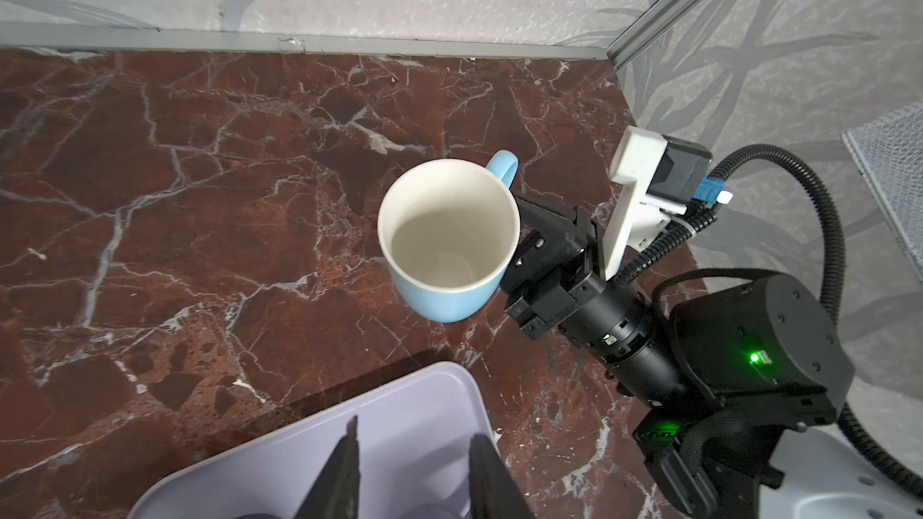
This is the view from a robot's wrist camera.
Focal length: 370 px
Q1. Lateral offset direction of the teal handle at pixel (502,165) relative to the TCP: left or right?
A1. right

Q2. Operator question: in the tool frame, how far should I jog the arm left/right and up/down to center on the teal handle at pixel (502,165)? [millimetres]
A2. right by 58; up by 22

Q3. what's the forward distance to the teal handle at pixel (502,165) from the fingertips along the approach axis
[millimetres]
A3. 177

